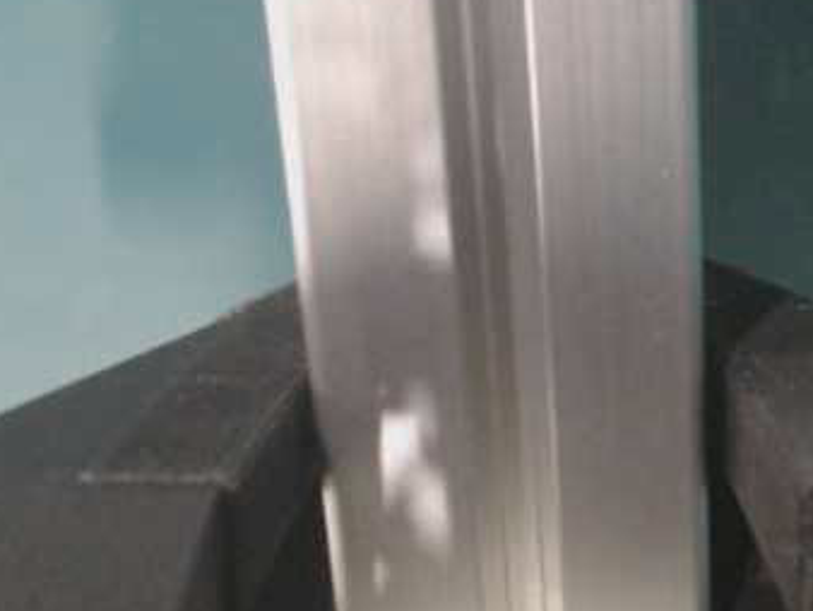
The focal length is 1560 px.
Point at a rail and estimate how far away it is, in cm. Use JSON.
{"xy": [477, 104], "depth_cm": 11.1}
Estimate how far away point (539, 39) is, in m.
0.108
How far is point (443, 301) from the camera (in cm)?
11.3
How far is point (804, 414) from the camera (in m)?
0.104
